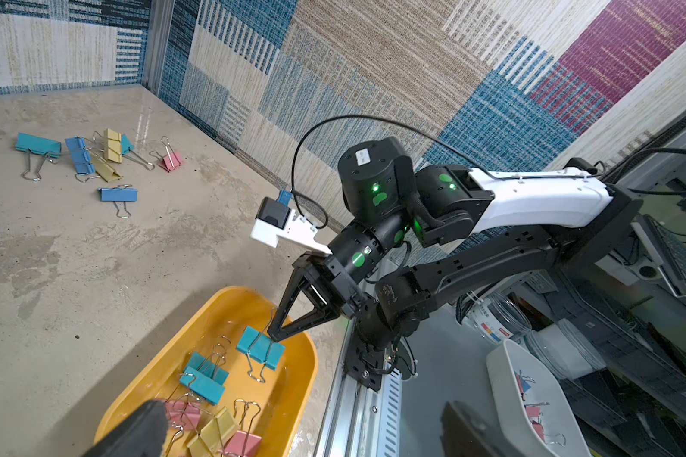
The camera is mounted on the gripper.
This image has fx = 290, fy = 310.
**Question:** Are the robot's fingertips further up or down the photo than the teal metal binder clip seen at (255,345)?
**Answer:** In the photo, the robot's fingertips appear further down.

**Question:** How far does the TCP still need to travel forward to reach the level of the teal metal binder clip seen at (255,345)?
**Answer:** Roughly 0.188 m ahead of the tips.

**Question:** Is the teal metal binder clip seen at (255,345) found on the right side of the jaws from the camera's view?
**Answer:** No

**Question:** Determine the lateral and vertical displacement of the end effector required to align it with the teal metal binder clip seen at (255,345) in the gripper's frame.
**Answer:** It's 0.058 m left and 0.153 m down.

